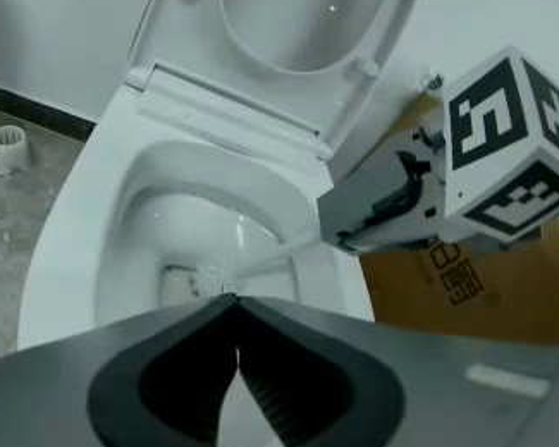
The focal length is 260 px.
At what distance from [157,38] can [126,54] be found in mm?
368

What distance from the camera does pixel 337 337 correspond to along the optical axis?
0.08 metres

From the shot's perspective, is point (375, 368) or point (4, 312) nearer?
point (375, 368)

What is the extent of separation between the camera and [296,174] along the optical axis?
408 mm

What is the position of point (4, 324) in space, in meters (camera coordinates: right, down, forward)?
(-0.516, 0.236, 0.338)

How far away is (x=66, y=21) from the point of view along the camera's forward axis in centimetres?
38.8

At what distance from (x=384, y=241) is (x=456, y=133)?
0.10m

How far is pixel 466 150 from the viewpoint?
0.439 ft

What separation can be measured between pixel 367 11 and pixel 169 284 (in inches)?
23.52

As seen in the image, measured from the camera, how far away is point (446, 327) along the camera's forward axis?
0.53 m

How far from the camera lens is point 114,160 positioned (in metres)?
0.23

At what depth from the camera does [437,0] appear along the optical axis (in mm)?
505

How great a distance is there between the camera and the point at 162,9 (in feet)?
0.80

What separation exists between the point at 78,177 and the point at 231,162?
22.0cm

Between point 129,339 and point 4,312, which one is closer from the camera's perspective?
point 129,339

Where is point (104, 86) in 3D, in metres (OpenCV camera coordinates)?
(-0.488, -0.374, 0.552)

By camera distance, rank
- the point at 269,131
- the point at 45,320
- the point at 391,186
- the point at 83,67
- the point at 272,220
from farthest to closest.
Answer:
1. the point at 83,67
2. the point at 272,220
3. the point at 269,131
4. the point at 391,186
5. the point at 45,320

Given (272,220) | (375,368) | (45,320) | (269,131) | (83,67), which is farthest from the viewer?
(83,67)

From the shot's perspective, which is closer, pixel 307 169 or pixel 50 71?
pixel 307 169

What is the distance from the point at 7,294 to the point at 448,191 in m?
0.71

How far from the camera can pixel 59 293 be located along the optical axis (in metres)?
0.14

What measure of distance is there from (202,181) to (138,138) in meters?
0.14

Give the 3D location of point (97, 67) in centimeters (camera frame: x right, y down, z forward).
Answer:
(-48.6, -41.0, 50.6)
